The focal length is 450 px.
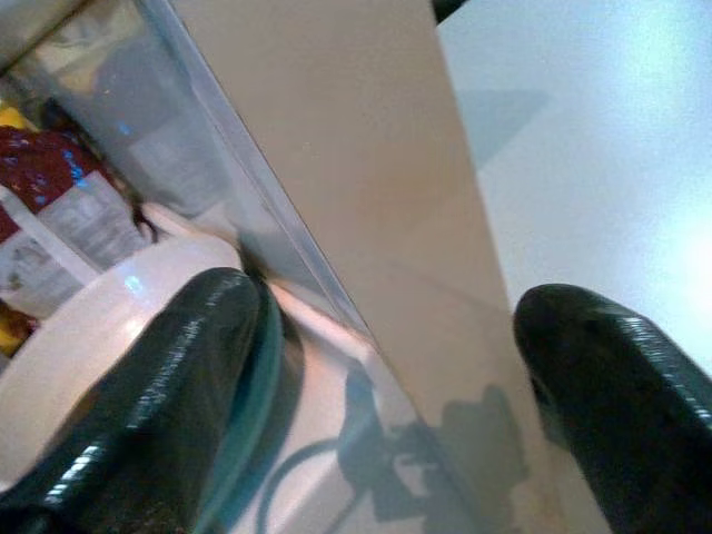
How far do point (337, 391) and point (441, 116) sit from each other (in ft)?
0.49

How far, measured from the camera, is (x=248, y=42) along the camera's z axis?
133mm

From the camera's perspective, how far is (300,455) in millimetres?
230

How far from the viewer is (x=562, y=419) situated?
0.280ft

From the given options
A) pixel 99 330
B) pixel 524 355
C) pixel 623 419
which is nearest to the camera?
pixel 623 419

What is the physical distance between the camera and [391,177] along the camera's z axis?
193 millimetres

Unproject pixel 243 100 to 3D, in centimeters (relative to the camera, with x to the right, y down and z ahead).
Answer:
(-3.4, -4.9, 13.7)

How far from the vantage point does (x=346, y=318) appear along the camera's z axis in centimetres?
21.3

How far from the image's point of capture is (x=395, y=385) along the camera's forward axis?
0.769 ft

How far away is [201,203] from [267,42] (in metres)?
0.16

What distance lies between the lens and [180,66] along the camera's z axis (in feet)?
0.47

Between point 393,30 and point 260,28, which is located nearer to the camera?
point 260,28

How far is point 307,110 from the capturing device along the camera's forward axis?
0.506ft

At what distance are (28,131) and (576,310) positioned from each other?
48.1 centimetres

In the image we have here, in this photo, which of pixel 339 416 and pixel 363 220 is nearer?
pixel 363 220

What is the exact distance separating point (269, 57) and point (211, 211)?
14.8cm

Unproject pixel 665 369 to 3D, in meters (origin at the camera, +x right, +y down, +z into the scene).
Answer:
(0.044, 0.015, 0.064)

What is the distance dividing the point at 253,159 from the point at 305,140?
1.9 cm

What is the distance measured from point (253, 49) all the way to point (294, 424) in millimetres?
186

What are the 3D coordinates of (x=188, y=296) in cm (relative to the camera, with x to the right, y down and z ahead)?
(-3.0, 0.6, 8.3)

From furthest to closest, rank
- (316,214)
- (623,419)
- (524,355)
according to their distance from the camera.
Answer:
1. (316,214)
2. (524,355)
3. (623,419)

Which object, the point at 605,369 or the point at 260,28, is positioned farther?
the point at 260,28

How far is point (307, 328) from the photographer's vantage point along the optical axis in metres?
0.24
